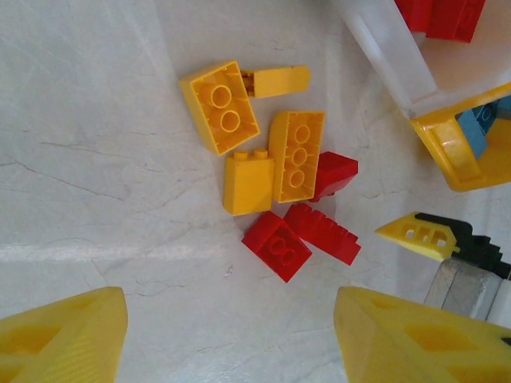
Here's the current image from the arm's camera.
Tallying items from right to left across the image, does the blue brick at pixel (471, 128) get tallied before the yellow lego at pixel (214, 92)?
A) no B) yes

B) yes

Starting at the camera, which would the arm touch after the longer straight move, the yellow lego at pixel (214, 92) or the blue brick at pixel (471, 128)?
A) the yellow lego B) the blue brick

B) the blue brick

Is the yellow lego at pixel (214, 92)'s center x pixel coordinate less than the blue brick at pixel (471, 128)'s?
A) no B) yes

B) yes

